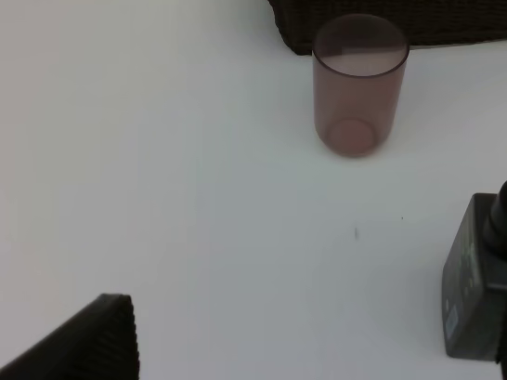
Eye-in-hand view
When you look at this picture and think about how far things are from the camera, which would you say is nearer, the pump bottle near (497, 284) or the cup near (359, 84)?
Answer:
the pump bottle
